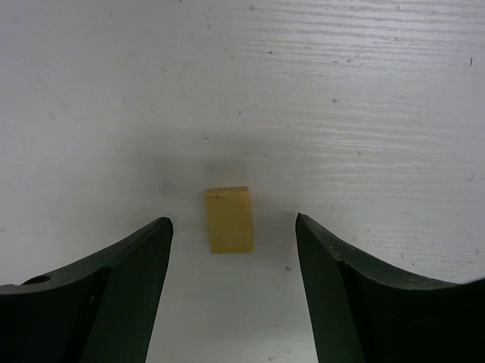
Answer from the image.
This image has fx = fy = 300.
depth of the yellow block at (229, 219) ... 15 centimetres
